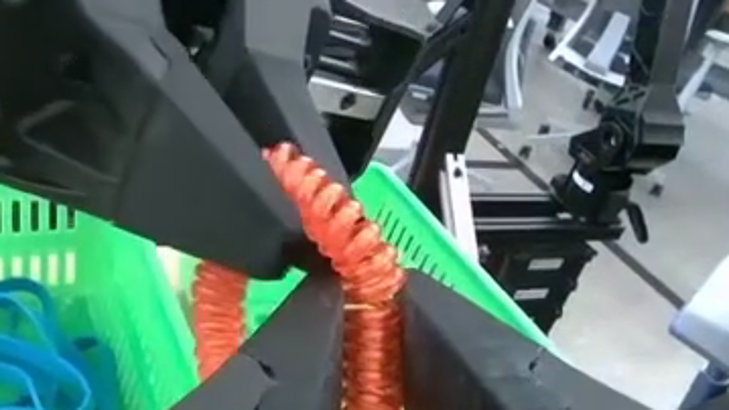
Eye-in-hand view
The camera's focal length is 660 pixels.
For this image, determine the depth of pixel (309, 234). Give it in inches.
4.1 inches.

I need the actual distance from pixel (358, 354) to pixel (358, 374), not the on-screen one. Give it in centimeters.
0.3 centimeters.

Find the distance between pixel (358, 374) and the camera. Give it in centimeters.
9.9 centimeters.

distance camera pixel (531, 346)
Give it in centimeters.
7.9 centimeters.

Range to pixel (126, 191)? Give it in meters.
0.115 meters.

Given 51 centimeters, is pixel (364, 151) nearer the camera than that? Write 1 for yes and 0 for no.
1

